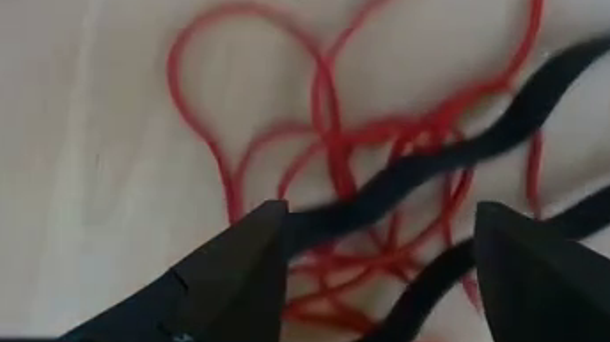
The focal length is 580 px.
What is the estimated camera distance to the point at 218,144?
0.149m

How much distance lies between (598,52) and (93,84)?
13.0 centimetres

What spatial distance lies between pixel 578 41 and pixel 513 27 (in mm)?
19

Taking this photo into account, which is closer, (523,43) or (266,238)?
(266,238)

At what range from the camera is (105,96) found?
0.141 metres

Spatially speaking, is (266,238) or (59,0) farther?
(59,0)

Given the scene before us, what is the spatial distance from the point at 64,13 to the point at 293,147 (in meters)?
0.064

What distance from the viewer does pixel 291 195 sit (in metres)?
0.157

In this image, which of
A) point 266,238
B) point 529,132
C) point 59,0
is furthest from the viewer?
point 529,132

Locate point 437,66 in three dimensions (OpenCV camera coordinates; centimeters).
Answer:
(3.4, -2.7, 14.7)

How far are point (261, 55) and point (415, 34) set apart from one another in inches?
1.55

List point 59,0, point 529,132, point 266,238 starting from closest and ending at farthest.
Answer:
1. point 266,238
2. point 59,0
3. point 529,132

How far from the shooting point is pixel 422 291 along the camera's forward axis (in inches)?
6.68

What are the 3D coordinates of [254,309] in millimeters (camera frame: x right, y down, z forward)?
(-7, 18, 78)

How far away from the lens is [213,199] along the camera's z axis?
15.5 centimetres

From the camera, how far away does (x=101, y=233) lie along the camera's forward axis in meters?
0.156

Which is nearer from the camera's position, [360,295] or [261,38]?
[261,38]

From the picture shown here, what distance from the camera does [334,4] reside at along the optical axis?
0.138 metres

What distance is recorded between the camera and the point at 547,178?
164mm

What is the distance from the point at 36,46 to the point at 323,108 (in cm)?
7.1

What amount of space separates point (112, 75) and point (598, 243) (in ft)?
0.485

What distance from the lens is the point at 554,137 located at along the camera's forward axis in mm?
159

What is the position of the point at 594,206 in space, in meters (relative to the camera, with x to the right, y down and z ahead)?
(0.085, 0.010, 0.167)
